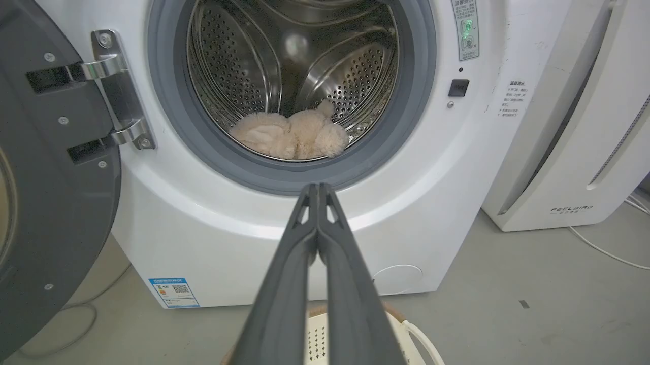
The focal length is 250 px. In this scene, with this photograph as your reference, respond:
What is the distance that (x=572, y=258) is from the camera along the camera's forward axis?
675 millimetres

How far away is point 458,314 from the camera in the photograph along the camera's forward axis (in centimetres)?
55.1

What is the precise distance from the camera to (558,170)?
1.948 ft

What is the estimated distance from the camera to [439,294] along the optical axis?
1.935 ft

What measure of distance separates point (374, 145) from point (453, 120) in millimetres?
115

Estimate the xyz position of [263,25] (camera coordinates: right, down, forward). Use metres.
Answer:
(-0.141, -0.365, 0.593)

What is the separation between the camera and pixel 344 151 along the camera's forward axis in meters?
0.432

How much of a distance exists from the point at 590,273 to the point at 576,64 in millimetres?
559

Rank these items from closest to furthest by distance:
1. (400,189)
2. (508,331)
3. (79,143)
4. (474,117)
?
1. (79,143)
2. (474,117)
3. (400,189)
4. (508,331)

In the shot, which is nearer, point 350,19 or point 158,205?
point 158,205

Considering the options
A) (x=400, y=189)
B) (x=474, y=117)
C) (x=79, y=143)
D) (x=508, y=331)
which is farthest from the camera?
(x=508, y=331)

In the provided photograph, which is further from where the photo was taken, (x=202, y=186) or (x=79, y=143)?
(x=202, y=186)

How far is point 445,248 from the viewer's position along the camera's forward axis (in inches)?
18.70

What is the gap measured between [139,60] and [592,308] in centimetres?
101.3

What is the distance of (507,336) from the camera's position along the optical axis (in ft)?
1.676

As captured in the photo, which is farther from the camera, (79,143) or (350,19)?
(350,19)

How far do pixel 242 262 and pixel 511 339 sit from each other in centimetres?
58.3

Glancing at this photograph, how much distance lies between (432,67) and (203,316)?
63.9 centimetres

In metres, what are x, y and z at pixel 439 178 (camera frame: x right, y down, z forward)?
(0.177, 0.004, 0.374)

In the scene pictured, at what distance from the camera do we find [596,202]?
683 mm

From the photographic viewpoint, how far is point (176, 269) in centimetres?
44.7

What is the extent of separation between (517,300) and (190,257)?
0.736m

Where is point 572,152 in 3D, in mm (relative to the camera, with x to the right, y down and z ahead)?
(597, -55, 564)
